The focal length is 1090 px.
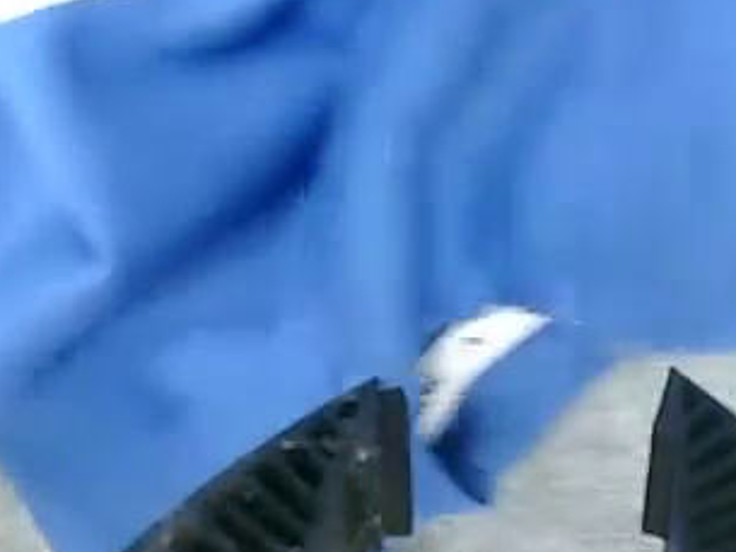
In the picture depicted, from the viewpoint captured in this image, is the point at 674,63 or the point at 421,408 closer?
the point at 674,63

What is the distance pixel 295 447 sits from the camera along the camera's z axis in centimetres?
12.1

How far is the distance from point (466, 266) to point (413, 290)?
11mm

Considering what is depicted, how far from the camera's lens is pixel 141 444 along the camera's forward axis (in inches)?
9.06

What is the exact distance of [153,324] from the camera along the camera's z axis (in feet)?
0.710

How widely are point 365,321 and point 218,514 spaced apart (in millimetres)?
101

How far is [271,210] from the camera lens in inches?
8.05

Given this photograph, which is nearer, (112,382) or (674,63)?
(674,63)

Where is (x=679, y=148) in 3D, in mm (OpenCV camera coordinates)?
(54, -22, 186)

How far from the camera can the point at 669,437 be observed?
0.117 m

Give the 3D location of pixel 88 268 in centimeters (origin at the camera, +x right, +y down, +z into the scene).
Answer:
(-5.0, -0.1, 20.6)

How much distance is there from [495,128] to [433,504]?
8.7cm

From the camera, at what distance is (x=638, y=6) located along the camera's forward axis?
0.174 metres

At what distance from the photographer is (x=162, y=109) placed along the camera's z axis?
0.191m

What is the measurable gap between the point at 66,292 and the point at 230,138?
0.044 m

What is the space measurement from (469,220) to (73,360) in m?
0.082

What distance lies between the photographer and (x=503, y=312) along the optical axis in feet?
0.683

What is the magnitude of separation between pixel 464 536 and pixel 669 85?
0.109 meters

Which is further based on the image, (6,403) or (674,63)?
(6,403)

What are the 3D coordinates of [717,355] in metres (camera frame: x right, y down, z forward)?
(0.067, 0.015, 0.206)

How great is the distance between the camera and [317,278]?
0.208 m
